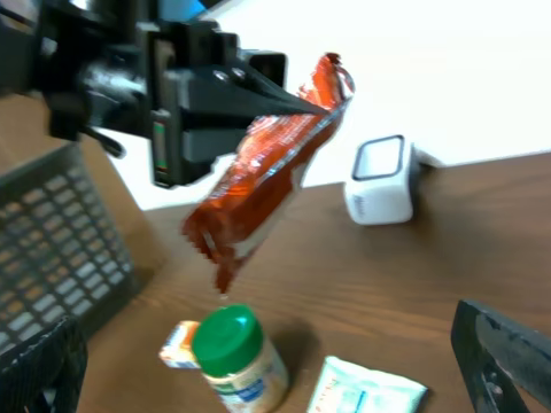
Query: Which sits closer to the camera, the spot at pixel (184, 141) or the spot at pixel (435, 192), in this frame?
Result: the spot at pixel (184, 141)
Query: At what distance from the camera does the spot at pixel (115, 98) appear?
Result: 227 millimetres
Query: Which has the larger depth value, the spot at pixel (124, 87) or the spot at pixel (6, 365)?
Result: the spot at pixel (124, 87)
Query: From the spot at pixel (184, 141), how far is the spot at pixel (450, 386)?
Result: 272 millimetres
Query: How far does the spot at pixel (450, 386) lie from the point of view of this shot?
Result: 295 millimetres
